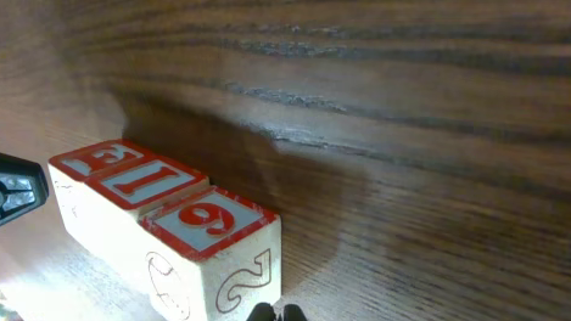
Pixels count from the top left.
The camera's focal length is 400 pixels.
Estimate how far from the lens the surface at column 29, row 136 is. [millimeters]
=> 249 millimeters
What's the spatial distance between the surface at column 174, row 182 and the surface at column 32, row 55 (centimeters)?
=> 13.8 centimeters
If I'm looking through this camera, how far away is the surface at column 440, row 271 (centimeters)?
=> 8.2 centimeters
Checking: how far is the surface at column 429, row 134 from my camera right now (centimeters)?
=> 7.5 centimeters
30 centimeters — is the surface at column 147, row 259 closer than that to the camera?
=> yes
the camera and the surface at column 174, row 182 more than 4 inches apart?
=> yes
